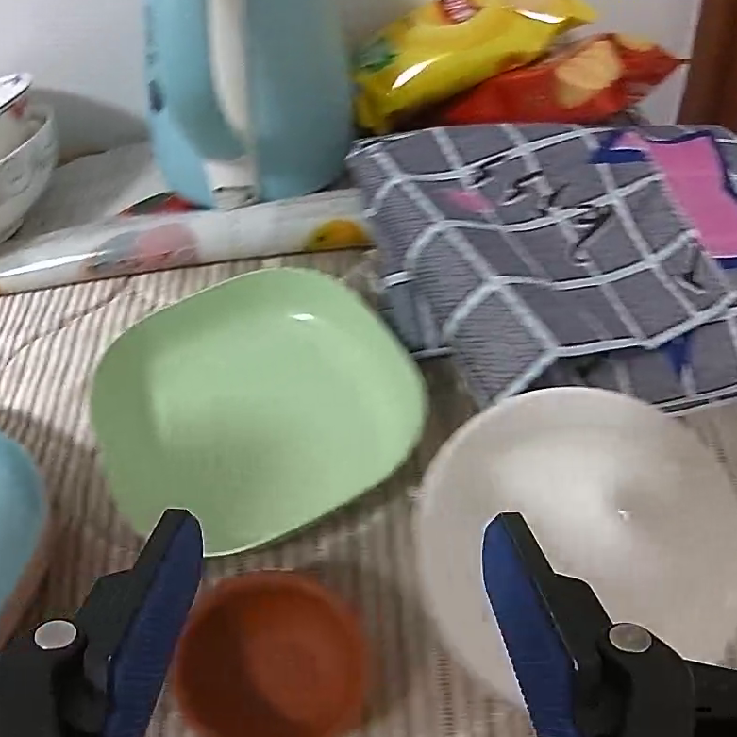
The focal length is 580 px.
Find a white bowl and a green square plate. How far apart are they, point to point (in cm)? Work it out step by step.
White bowl: pixel (587, 534), depth ≈ 20.8 cm
Green square plate: pixel (257, 401), depth ≈ 28.5 cm
Difference across the image ≈ 14.7 cm
Depth difference = 28.5 - 20.8 = 7.7 cm
Distance = sqrt(difference across the image^2 + depth difference^2) = sqrt(14.7^2 + 7.7^2) = 16.6 cm
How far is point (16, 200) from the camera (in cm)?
34.7
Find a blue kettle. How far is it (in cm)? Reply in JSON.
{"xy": [238, 52], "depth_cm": 28.9}
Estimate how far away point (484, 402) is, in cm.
22.9
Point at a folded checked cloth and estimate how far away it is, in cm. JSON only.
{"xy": [596, 259], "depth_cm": 27.9}
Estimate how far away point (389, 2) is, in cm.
40.7
